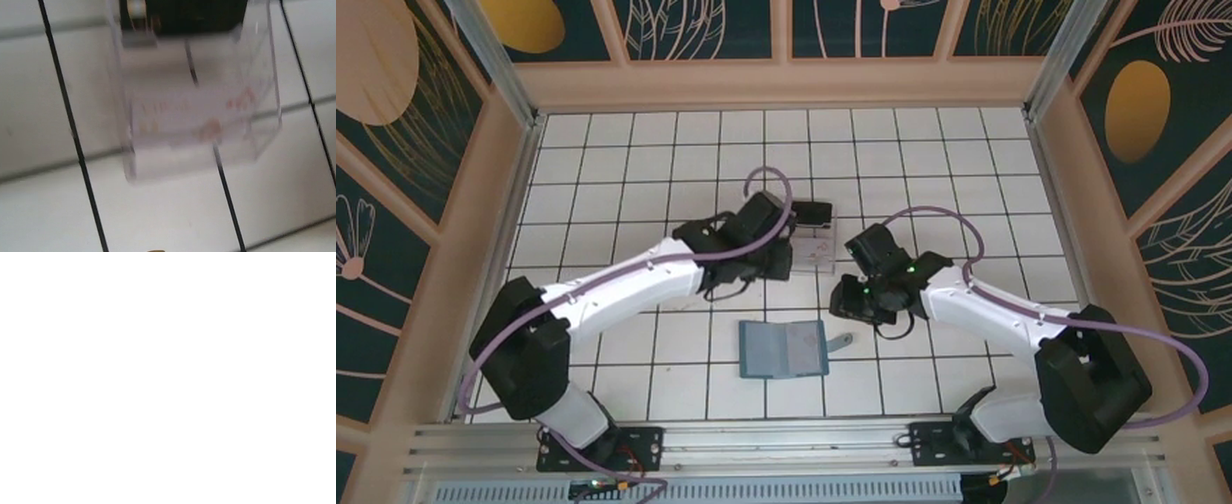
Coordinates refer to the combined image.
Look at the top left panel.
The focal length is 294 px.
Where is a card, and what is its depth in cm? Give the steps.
Location: (184, 4)
Edges: (121, 8), (245, 8)
Size in the image = 245 - 121 = 124 px
Real size ≈ 8.0 cm
Distance = focal length * real size / size in the image = 294 * 8.0 / 124 = 19.0 cm
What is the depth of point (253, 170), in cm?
23.9
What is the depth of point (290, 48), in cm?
25.9
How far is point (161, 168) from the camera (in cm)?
22.2
